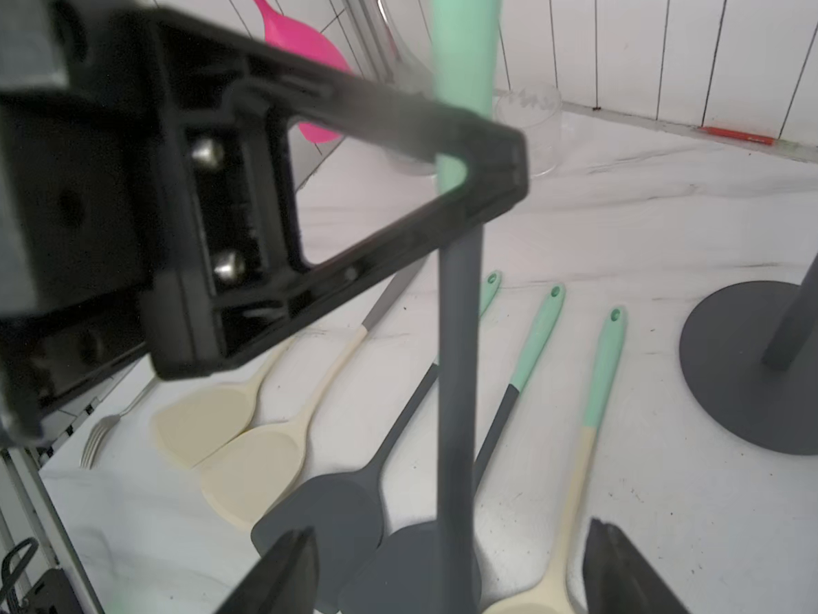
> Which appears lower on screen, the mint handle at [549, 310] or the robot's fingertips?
The robot's fingertips are lower in the photo.
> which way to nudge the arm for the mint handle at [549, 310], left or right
Right, I think.
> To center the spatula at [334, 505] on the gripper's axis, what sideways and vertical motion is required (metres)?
The gripper should go 0.099 m left and 0.245 m down.
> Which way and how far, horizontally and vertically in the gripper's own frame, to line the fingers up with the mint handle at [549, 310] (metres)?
Go 0.098 m right and 0.131 m down.
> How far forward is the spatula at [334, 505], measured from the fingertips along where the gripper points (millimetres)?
About 215 mm.
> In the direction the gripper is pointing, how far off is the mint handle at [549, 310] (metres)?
About 0.333 m along the axis.
